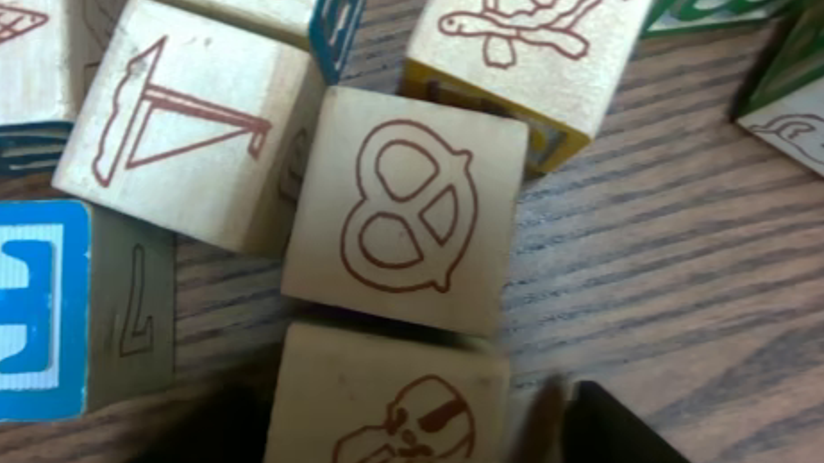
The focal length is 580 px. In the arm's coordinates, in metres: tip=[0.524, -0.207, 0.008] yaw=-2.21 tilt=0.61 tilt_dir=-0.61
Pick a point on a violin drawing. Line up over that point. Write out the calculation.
Violin drawing: at (401, 456)
Where the gripper would land: (390, 414)
Gap right in the picture ≈ 0.002 m
Gap up in the picture ≈ -0.001 m
Picture right, in the arm's axes = (cos(yaw), sin(yaw)) = (cos(-2.21), sin(-2.21)) = (-0.597, -0.803)
Picture up, in the arm's axes = (-sin(yaw), cos(yaw)) = (0.803, -0.597)
Move = gap right * picture right + gap up * picture up = 0.002 * (-0.597, -0.803) + (-0.001) * (0.803, -0.597) = (-0.002, -0.001) m
Target = tip + move = (0.524, -0.207) + (-0.002, -0.001) = (0.522, -0.208) m
Length of the move = sqrt((-0.002)^2 + (-0.001)^2) = 0.002 m
Lined up already (within 0.02 m)? 0.002 < 0.02, so yes
